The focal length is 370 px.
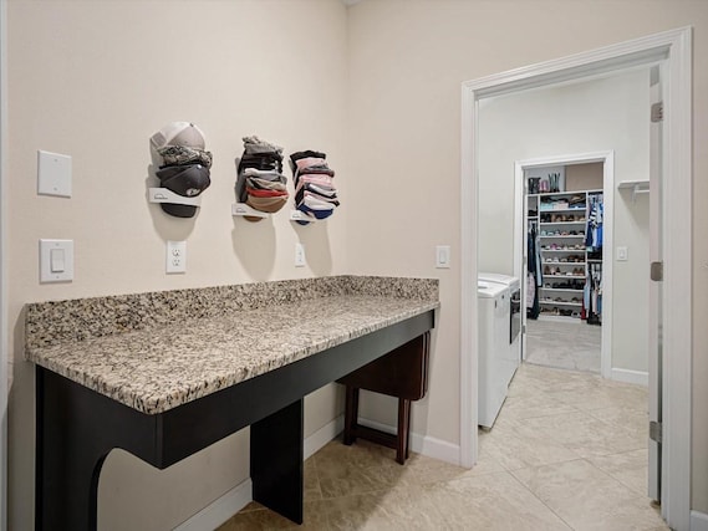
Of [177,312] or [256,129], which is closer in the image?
[177,312]

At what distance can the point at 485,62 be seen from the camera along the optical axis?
1.89 metres

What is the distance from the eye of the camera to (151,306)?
1.28 metres

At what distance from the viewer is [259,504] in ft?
5.52

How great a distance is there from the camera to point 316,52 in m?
2.08

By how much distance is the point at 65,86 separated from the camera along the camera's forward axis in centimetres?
108

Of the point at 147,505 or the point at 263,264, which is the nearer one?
the point at 147,505

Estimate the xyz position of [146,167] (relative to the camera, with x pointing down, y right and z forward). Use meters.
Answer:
(-0.34, -0.72, 1.28)

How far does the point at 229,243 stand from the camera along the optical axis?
159 centimetres

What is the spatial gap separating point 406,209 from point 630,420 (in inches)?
84.6

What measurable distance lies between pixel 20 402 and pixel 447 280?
175 cm

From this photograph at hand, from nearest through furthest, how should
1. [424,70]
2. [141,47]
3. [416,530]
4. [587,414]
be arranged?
[141,47] → [416,530] → [424,70] → [587,414]

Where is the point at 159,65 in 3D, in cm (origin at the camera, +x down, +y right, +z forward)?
(-72, -70, 132)

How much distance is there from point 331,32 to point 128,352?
2.08 metres

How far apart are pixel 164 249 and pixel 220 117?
61cm

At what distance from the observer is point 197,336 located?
116cm

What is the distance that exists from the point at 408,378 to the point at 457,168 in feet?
3.74

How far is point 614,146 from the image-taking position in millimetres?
3541

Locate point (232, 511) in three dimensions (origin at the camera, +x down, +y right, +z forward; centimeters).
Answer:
(106, -53, 160)

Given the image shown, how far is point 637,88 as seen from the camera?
11.2 ft

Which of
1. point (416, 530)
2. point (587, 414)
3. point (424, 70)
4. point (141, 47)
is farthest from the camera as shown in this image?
point (587, 414)

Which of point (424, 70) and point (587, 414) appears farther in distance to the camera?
point (587, 414)

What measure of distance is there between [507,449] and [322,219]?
170 centimetres
